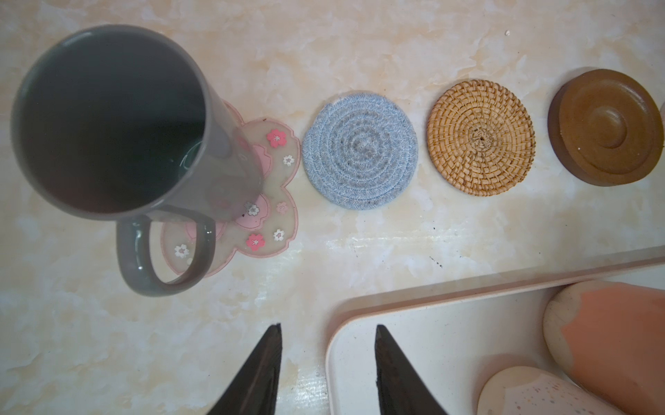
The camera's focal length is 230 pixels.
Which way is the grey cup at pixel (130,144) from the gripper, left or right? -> From what I can see, left.
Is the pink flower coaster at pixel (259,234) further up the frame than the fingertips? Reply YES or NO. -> YES.
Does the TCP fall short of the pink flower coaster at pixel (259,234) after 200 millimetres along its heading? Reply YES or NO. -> NO
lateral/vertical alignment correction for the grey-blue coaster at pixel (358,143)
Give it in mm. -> Shift 28 millimetres to the right and 37 millimetres up.
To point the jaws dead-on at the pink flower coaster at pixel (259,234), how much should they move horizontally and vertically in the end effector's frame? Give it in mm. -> The sideways and vertical offset from the gripper's axis to the pink flower coaster at pixel (259,234) is 62 millimetres to the left and 29 millimetres down.
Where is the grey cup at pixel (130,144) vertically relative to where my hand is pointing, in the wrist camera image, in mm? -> Jog 52 millimetres up.
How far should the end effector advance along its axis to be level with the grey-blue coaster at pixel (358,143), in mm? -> About 155 millimetres.
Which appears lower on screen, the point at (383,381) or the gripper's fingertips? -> In the picture, the point at (383,381) appears lower than the gripper's fingertips.
